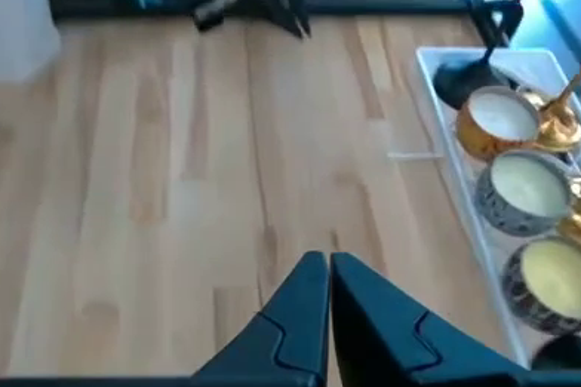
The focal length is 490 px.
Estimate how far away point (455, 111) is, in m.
0.427
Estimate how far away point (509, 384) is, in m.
0.038
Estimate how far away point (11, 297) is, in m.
0.453
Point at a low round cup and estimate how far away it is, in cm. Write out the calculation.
Pixel: (523, 193)
Opposite edges: (475, 193), (569, 193)
Size in pixels = 569 - 475 = 94 px
Real size ≈ 6.5 cm
Depth = focal length · real size / size in pixels = 490 · 6.5 / 94 = 33.9 cm
